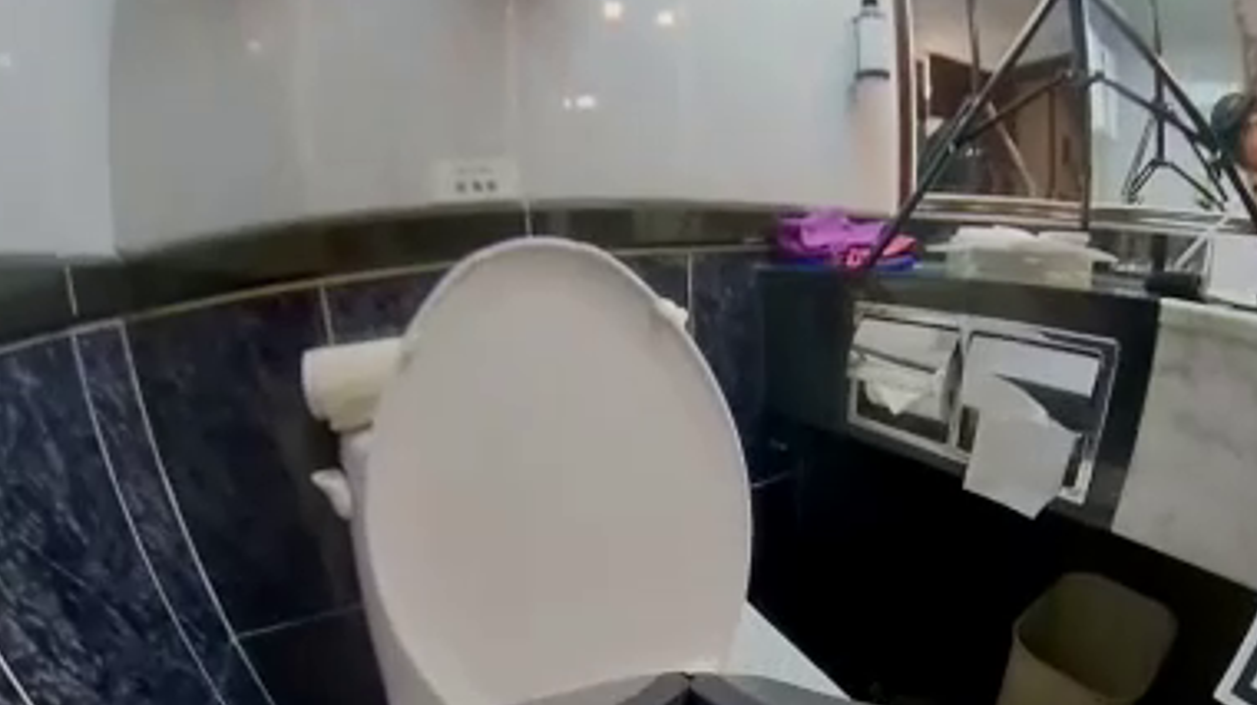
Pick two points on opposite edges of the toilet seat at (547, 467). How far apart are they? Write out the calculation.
Real size ≈ 33.6 cm
Edge pixels: (362, 506), (731, 430)
Size in the image = sqrt((731 - 362)^2 + (506 - 430)^2) = 377 px
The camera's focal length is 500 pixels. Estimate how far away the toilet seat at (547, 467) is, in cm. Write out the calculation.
Depth = focal length * real size / size in the image = 500 * 33.6 / 377 = 44.6 cm
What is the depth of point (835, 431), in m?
0.692
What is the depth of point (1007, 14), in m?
0.834
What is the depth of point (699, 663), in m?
0.489
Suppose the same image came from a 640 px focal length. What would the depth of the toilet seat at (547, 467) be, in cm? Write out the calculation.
Depth = focal length * real size / size in the image = 640 * 33.6 / 377 = 57.0 cm
